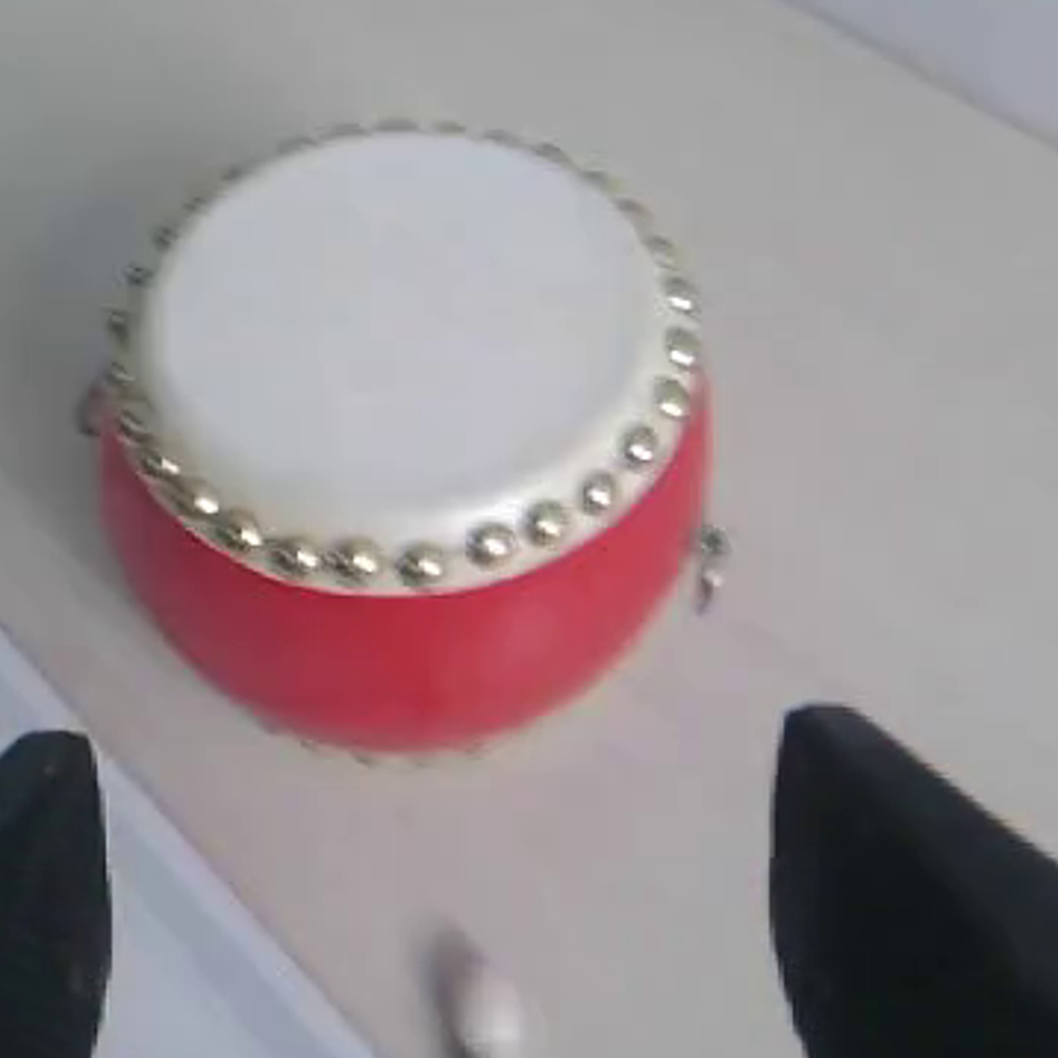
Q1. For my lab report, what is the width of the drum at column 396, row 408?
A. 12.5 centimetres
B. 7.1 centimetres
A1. A.

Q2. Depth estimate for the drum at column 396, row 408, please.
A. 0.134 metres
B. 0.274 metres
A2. B.

